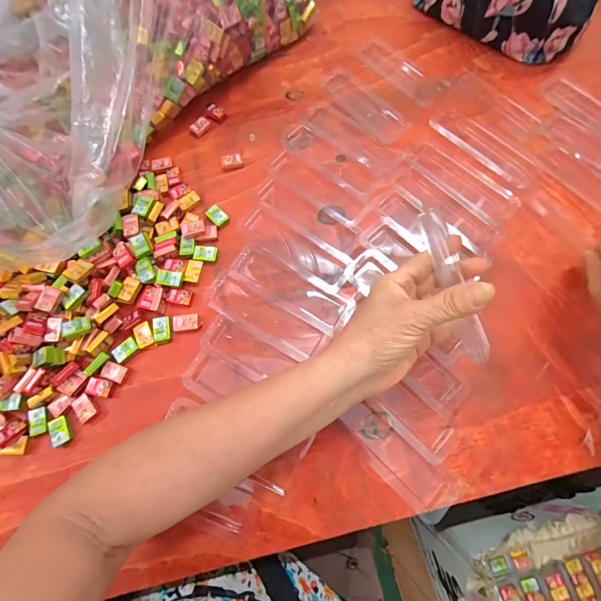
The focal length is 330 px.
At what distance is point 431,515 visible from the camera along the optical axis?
11.03 inches

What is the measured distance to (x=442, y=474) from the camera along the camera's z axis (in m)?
0.29

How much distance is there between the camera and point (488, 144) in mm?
394

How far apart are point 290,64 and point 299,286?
1.071 feet

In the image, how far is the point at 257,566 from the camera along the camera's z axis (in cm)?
32.5

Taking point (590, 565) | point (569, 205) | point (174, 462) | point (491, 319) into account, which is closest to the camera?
point (174, 462)

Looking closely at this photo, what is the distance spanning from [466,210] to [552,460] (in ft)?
0.85

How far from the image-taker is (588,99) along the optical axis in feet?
1.33

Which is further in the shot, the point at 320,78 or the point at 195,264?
the point at 320,78

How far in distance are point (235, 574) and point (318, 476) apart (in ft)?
0.44

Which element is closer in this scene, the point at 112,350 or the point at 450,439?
the point at 450,439

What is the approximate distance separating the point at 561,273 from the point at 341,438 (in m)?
0.29

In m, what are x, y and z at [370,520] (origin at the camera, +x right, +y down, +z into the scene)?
(0.062, 0.192, 0.287)

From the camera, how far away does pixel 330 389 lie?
0.23 metres

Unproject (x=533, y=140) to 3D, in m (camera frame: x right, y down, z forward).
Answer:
(0.281, -0.193, 0.395)

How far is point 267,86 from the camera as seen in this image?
44.1 cm

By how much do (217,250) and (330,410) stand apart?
0.732ft

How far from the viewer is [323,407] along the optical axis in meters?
0.24

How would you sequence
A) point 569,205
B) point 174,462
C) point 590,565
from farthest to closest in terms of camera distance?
point 590,565, point 569,205, point 174,462

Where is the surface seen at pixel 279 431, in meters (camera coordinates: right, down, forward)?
(-0.015, 0.092, 0.231)

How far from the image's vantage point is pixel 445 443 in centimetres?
29.4

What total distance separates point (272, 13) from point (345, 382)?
1.514ft

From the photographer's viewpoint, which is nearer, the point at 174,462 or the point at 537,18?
the point at 174,462
